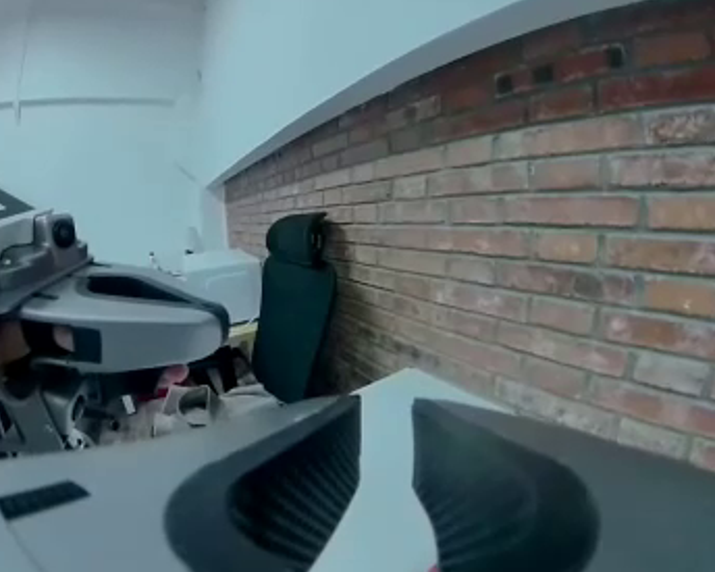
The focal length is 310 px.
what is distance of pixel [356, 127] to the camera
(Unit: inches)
around 32.8 in
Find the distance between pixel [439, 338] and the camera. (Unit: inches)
around 28.3 in
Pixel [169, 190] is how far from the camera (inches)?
around 86.0 in
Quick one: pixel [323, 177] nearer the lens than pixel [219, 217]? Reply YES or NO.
YES
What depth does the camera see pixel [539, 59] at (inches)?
around 15.3 in
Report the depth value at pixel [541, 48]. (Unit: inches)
around 15.0 in
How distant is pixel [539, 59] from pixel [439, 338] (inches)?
around 24.0 in
